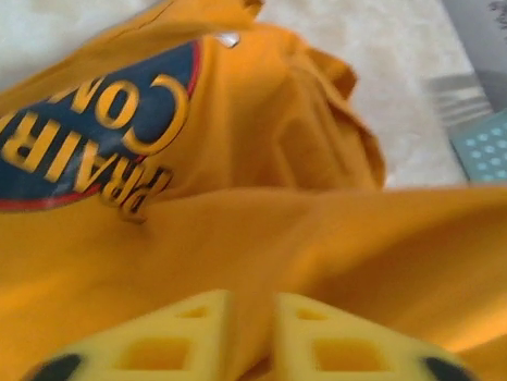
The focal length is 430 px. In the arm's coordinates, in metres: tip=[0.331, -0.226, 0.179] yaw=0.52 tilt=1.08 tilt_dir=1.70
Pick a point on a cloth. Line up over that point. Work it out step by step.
Cloth: at (235, 131)
Spot straight below the gripper: (62, 350)
Gap right in the picture ≈ 0.058 m
Gap up in the picture ≈ 0.118 m
Picture right, in the arm's axes = (cos(yaw), sin(yaw)) = (cos(0.52), sin(0.52)) = (0.868, 0.497)
Picture up, in the arm's axes = (-sin(yaw), cos(yaw)) = (-0.497, 0.868)
Move = gap right × picture right + gap up × picture up = 0.058 × (0.868, 0.497) + 0.118 × (-0.497, 0.868) = (-0.008, 0.131) m
Goal = tip + move = (0.331, -0.226) + (-0.008, 0.131) = (0.323, -0.095) m
Length of the move = √((-0.008)² + 0.131²) = 0.131 m
Lined up before moving (within 0.02 m)? 0.131 ≥ 0.02, so no
